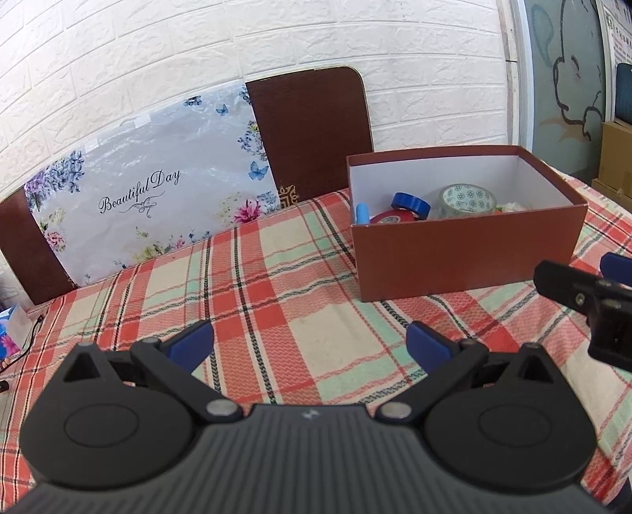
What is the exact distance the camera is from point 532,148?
0.636 meters

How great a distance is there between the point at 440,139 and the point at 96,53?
719 millimetres

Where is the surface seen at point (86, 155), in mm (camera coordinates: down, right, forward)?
(-169, -376, 376)

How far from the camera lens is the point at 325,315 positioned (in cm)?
31.0

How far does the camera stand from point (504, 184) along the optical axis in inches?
14.86

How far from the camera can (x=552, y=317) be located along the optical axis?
22.3 centimetres

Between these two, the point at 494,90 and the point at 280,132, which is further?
the point at 494,90

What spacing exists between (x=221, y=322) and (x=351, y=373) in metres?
0.164

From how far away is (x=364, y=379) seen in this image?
0.239m

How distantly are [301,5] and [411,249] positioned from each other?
45.4 cm

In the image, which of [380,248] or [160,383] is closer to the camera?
[160,383]

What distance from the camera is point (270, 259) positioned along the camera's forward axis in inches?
16.06

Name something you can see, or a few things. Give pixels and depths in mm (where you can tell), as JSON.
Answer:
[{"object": "bench", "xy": [277, 301], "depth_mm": 342}, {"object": "patterned clear tape roll", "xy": [468, 200]}, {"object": "light blue cylinder", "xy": [362, 214]}, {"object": "red tape roll", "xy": [393, 218]}, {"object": "white brick wall", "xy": [356, 40], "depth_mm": 435}]

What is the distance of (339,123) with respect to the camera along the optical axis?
49.2 centimetres

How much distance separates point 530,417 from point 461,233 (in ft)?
0.737

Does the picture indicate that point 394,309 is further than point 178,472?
Yes

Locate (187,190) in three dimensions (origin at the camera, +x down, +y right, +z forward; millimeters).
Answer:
(-109, -207, 468)

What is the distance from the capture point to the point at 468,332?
0.247 m
